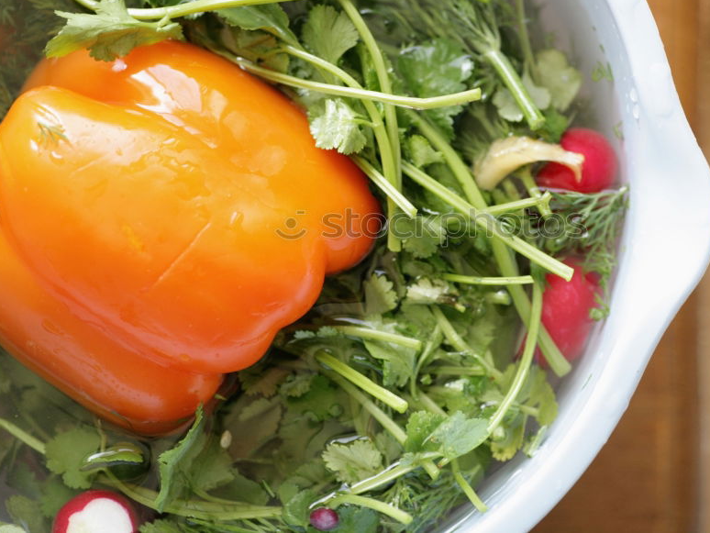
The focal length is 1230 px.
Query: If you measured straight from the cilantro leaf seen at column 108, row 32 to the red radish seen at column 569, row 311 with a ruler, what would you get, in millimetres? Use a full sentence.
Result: The actual distance between the cilantro leaf seen at column 108, row 32 and the red radish seen at column 569, row 311 is close to 127 millimetres.
